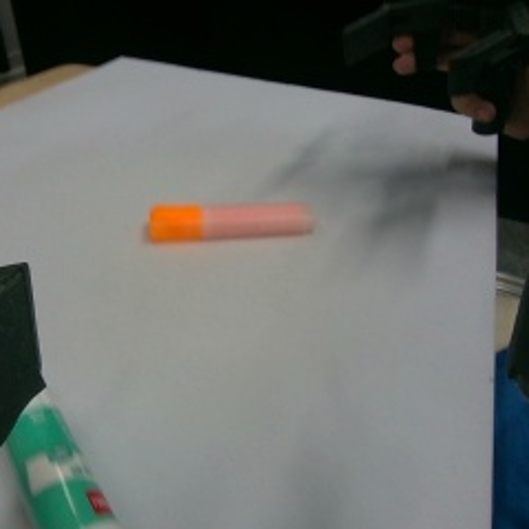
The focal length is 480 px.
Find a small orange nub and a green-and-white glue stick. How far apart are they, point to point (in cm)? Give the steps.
Small orange nub: pixel (177, 221), depth: about 32.3 cm
Green-and-white glue stick: pixel (67, 501), depth: about 16.1 cm
Difference across the image: about 11.1 cm
Depth difference = 32.3 - 16.1 = 16.2 cm
Distance = sqrt(difference across the image^2 + depth difference^2) = sqrt(11.1^2 + 16.2^2) = 19.6 cm
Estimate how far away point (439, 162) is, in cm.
45.2
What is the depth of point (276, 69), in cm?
113.3
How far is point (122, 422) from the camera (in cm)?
21.5
